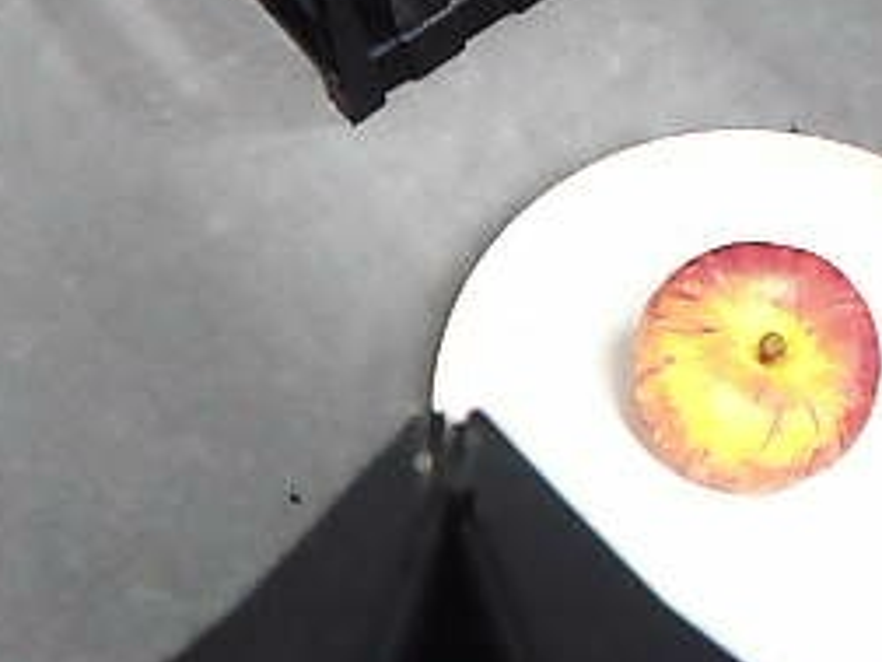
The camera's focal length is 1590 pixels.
Give me the depth of the apple.
Answer:
47.2 centimetres.
How wide is the apple where the fingers would close on it?
Answer:
7.2 centimetres.
